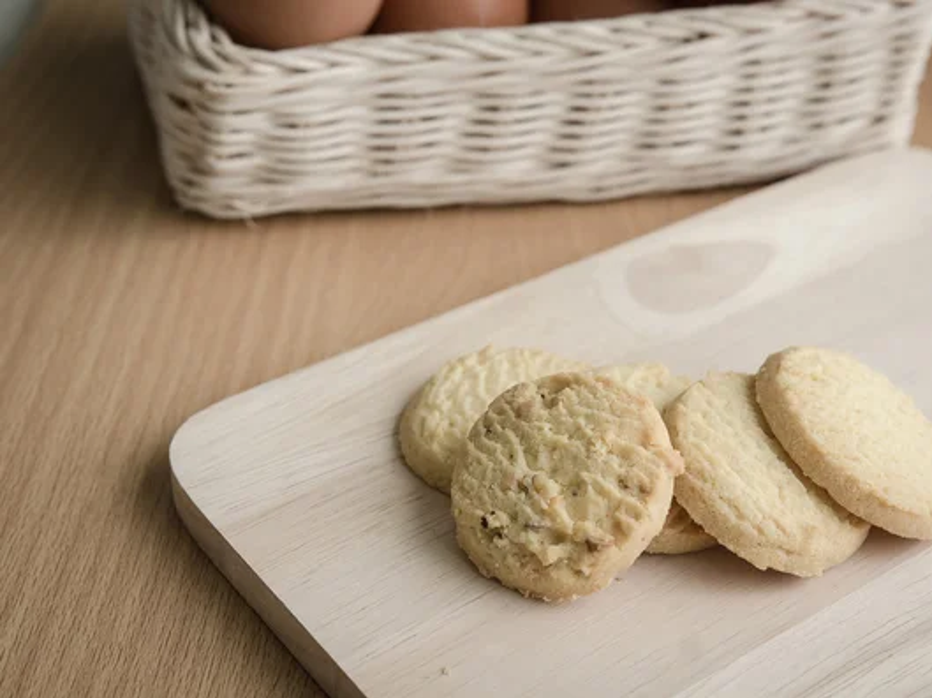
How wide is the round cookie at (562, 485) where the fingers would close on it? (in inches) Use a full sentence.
To fit around the round cookie at (562, 485), the fingers should spread 2.1 inches.

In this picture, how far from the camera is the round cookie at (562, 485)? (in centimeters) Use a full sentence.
The round cookie at (562, 485) appears at a camera distance of 41.8 centimeters.

